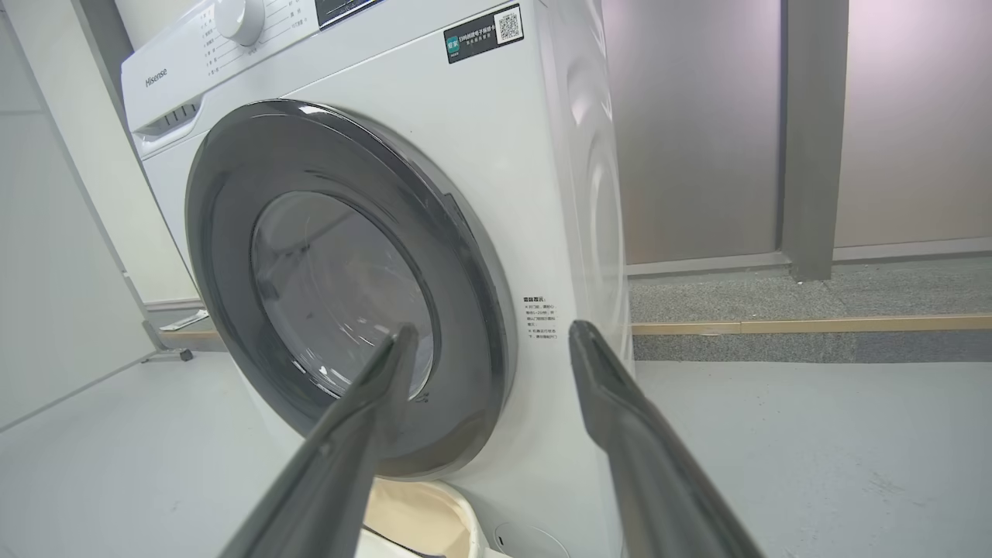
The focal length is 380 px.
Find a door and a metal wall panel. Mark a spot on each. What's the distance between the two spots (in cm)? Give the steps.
Door: at (465, 326), depth ≈ 38.4 cm
Metal wall panel: at (697, 116), depth ≈ 103.1 cm
Difference in the image plane ≈ 76.7 cm
Depth difference = 103.1 − 38.4 = 64.7 cm
Distance = √(difference in the image plane² + depth difference²) = √(76.7² + 64.7²) = 100.3 cm
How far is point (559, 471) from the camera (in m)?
0.45
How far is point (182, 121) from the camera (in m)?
0.52
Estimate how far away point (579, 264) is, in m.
0.40
